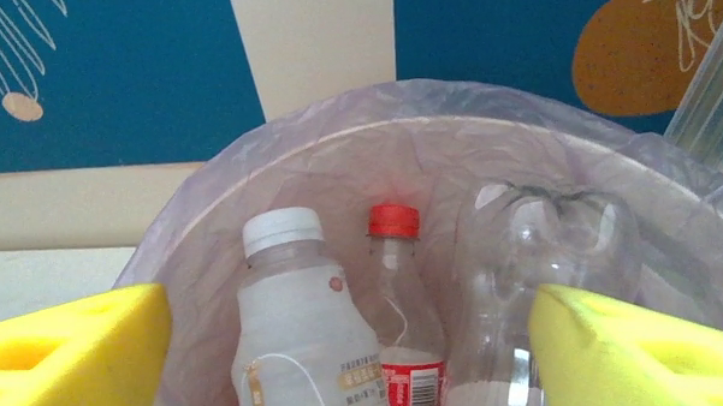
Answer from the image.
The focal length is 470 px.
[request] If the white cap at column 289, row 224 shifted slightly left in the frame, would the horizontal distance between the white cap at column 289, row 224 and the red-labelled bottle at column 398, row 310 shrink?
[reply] no
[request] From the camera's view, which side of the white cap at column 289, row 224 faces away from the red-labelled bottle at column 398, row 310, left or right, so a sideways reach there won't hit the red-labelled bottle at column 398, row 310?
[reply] left
